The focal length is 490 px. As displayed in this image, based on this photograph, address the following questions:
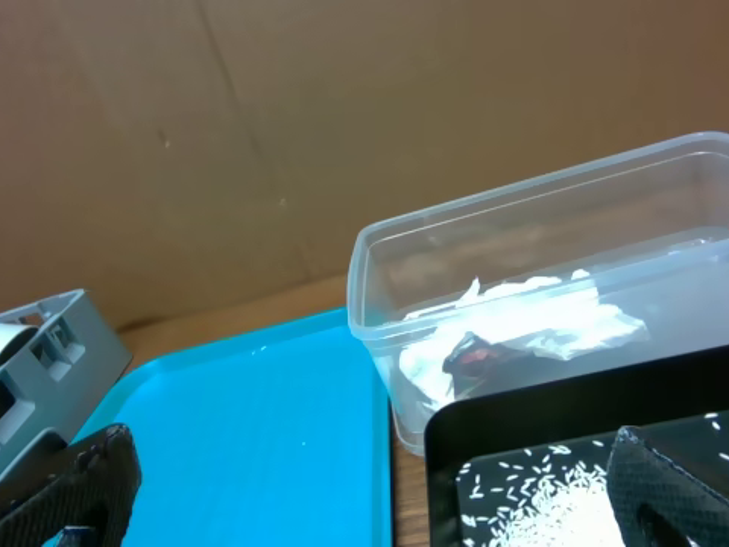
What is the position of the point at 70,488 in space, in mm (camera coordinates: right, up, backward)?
(-45, -33, -76)

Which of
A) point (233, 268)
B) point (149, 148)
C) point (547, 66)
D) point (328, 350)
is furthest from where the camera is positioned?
point (233, 268)

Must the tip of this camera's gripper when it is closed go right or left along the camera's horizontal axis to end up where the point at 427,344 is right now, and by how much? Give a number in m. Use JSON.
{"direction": "right", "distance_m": 0.037}

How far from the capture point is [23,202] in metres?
0.63

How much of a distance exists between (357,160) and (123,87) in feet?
0.91

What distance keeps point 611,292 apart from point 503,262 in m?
0.20

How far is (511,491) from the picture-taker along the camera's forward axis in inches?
11.26

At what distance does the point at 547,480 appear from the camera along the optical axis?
284 mm

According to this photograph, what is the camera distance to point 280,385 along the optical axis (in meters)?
0.46

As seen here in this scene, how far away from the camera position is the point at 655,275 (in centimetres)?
26.8

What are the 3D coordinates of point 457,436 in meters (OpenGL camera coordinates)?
(0.059, -0.103, -0.309)

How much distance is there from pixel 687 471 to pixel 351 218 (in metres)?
0.56

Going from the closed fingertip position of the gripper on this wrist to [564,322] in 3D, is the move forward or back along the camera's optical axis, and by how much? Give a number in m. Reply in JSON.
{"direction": "forward", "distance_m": 0.197}

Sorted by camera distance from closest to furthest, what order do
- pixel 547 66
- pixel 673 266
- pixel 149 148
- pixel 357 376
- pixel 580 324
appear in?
pixel 673 266 < pixel 580 324 < pixel 357 376 < pixel 547 66 < pixel 149 148

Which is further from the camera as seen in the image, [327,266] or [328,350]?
[327,266]

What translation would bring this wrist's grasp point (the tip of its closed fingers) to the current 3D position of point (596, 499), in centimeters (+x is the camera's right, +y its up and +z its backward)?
(12.4, -8.8, -16.9)

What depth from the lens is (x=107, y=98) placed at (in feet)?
1.84

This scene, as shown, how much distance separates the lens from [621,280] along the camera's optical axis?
269 millimetres

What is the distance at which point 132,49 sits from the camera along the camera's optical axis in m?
0.54

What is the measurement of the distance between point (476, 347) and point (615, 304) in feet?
0.28

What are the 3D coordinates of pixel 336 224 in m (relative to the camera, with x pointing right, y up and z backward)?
(-0.035, 0.062, -0.625)

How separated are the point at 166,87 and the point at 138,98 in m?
0.04

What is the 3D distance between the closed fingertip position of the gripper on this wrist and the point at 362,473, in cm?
26.1

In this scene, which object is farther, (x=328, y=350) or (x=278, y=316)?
(x=278, y=316)

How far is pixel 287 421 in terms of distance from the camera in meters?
0.41

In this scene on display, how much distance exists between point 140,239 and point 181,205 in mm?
78

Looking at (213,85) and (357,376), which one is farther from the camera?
(213,85)
